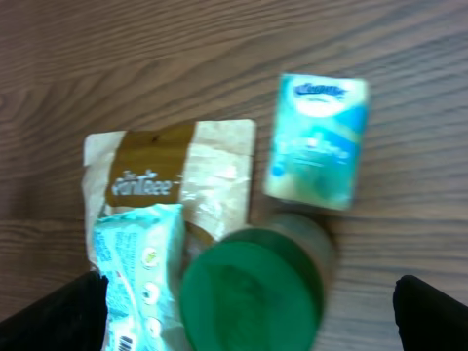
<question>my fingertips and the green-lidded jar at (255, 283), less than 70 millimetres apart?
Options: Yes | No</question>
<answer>Yes</answer>
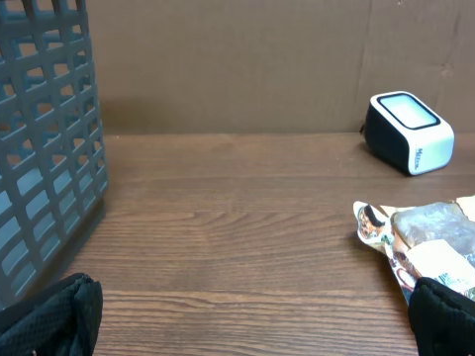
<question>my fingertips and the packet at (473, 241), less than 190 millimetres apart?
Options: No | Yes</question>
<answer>No</answer>
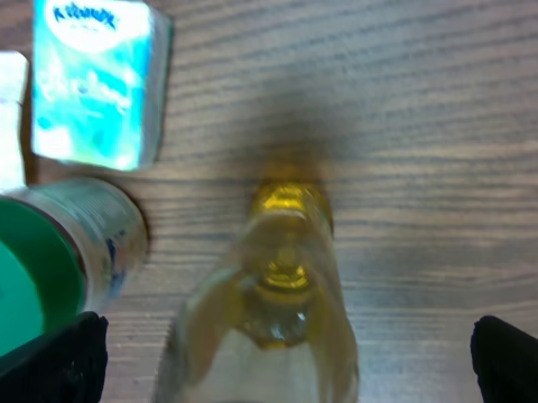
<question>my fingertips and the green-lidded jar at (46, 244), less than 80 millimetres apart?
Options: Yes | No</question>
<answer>No</answer>
